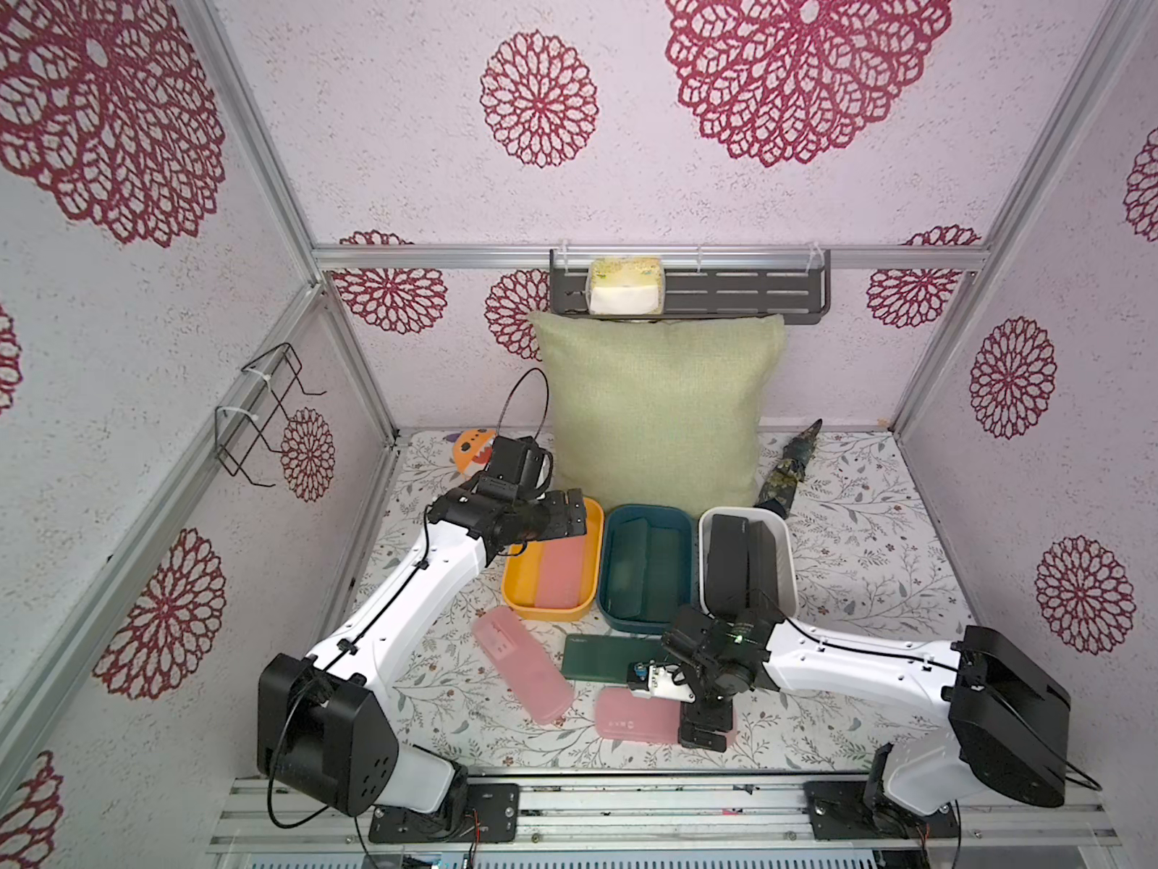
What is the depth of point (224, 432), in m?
0.721
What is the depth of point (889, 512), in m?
1.100
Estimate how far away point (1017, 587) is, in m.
0.918
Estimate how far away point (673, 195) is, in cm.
88.7
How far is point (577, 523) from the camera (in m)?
0.750
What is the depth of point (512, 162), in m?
0.847
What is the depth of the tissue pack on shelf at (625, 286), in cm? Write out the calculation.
Edge pixels: (625, 255), (625, 316)
Real size ≈ 10.8 cm
Size in pixels = 316 - 255 = 61 px
Focal length ≈ 540 px
Distance from the camera = focal length * real size / size in pixels = 540 * 10.8 / 61 = 95.6 cm
